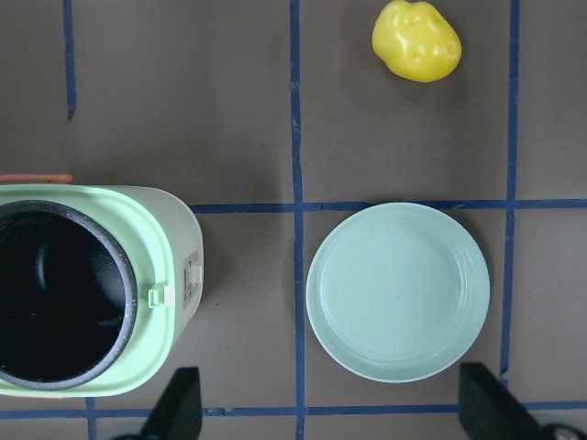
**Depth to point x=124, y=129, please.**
46.6 centimetres.

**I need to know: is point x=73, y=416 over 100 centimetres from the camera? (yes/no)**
No.

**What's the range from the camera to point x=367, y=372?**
47.5 centimetres.

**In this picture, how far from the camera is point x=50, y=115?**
46.4 centimetres.

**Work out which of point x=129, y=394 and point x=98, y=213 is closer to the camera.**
Point x=98, y=213.

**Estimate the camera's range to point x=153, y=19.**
45.6 centimetres.

